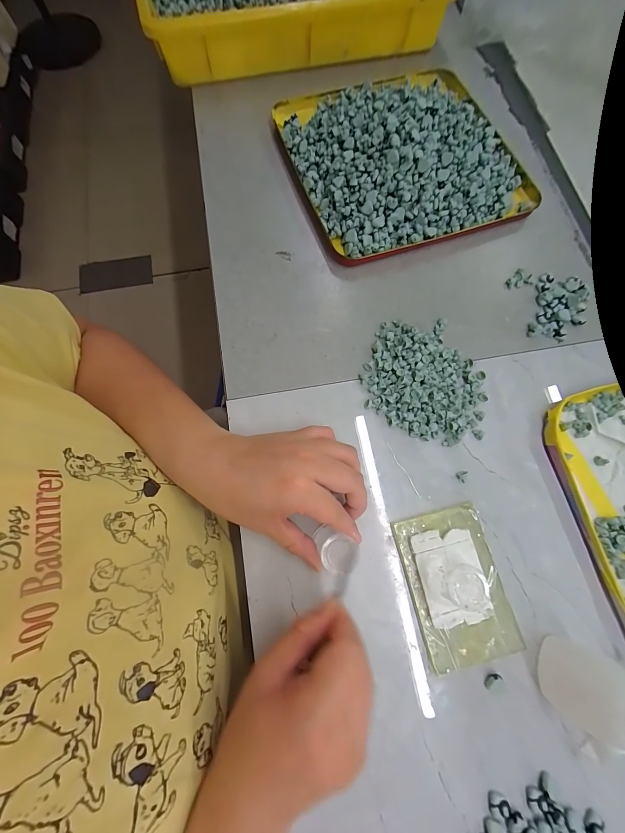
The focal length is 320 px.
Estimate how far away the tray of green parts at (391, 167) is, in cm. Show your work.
Edge pixels: (303, 192), (502, 138)
Actual size ≈ 22.2 cm
Size in the image = √((502 − 303)² + (192 − 138)²) = 206 px
Distance = focal length × actual size ÷ size in the image = 320 × 22.2 ÷ 206 = 34.5 cm
